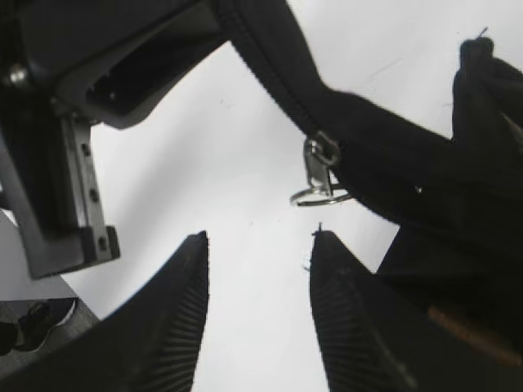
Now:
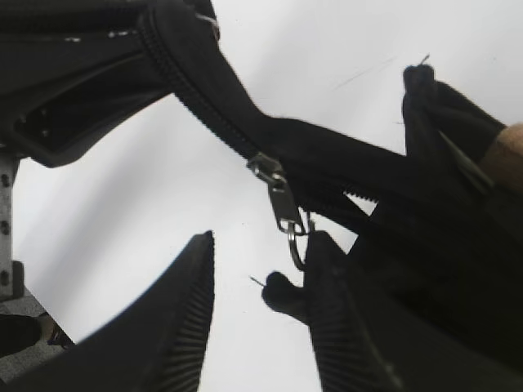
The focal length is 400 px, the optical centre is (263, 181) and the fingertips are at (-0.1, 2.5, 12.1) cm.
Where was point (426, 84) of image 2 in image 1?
[485, 57]
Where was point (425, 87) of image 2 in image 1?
[483, 61]
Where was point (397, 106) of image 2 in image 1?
[447, 86]
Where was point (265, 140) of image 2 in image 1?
[326, 118]
